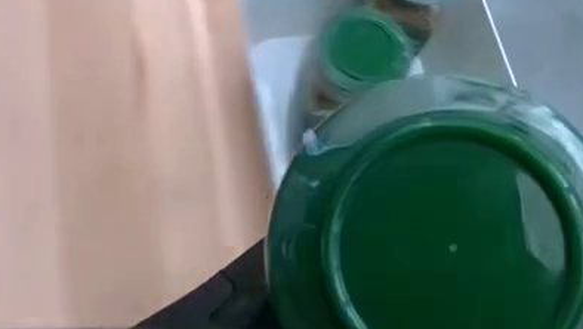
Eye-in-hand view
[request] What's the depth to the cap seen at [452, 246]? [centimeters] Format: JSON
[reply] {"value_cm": 6.2}
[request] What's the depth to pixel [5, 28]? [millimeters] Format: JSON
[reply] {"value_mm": 314}
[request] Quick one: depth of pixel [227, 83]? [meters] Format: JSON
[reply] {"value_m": 0.322}
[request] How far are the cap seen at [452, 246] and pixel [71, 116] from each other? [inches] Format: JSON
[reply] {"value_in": 11.2}
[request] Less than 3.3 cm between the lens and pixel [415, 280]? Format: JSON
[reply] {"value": false}
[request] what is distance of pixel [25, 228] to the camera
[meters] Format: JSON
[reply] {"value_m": 0.279}
